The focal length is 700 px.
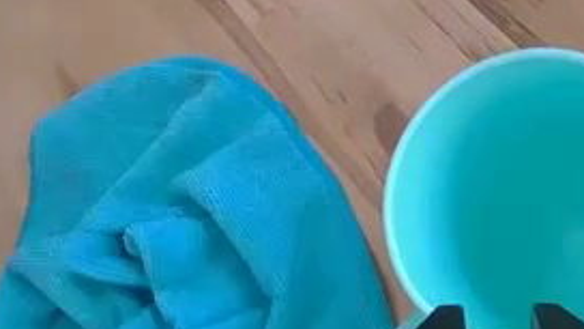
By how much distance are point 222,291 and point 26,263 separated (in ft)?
0.331

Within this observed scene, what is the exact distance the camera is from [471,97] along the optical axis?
8.31 inches

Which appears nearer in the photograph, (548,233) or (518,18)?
(548,233)

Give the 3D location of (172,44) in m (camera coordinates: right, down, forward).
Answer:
(-0.064, -0.067, 0.419)

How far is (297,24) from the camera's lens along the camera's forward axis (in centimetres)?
37.2

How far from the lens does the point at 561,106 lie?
0.699 ft

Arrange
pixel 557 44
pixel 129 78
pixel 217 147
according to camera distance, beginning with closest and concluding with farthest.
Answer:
pixel 557 44, pixel 217 147, pixel 129 78

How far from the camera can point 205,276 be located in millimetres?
337

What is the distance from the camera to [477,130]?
0.225 m

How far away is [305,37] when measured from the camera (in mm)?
367

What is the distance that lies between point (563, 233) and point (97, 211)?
0.228 metres

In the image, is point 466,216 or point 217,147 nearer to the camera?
point 466,216

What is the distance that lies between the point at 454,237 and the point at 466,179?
0.021m

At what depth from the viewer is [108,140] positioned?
0.406 m

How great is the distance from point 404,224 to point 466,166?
0.040m

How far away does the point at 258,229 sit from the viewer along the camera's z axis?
322 millimetres

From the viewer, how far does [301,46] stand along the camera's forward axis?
1.204ft

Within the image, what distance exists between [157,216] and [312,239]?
0.266 feet

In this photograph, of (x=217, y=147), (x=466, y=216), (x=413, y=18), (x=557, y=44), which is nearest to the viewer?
(x=466, y=216)

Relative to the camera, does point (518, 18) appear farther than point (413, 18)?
No

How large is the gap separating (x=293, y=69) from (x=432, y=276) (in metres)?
0.180

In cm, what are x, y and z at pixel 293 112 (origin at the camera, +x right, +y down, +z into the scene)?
(0.2, -2.5, 35.8)

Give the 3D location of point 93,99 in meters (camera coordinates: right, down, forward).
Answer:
(-0.105, -0.034, 0.416)
